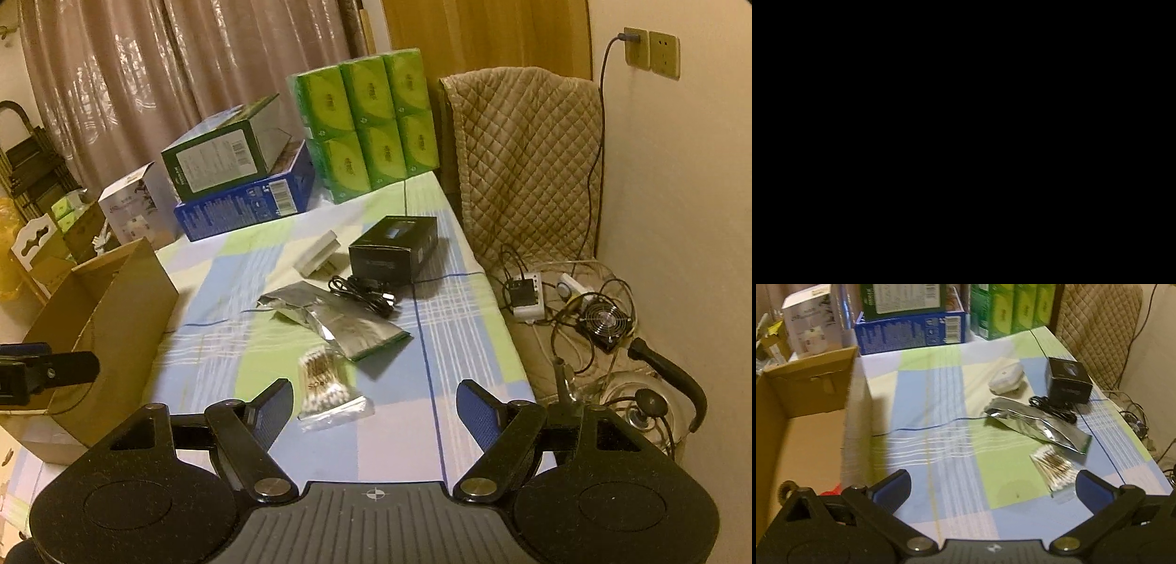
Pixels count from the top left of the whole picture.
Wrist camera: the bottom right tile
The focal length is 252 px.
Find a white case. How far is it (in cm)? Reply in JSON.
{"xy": [1006, 376], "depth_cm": 47.4}
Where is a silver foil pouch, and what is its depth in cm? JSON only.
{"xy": [1034, 424], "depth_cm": 39.7}
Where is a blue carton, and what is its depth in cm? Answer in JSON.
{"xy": [910, 329], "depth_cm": 56.1}
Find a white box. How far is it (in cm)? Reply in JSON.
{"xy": [813, 319], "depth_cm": 45.9}
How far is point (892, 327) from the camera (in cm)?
54.3
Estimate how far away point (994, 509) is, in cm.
32.5
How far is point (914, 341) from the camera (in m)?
0.59
